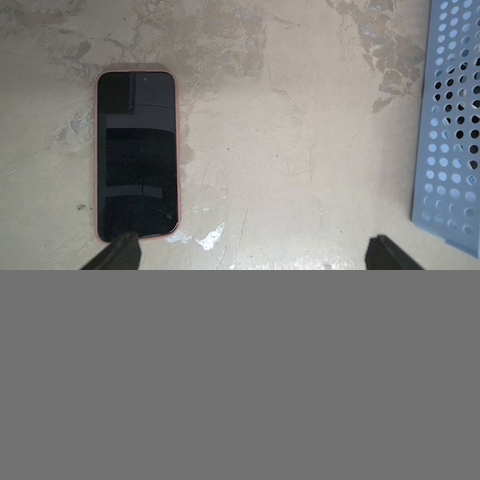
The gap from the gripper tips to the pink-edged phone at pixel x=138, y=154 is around 17 centimetres.
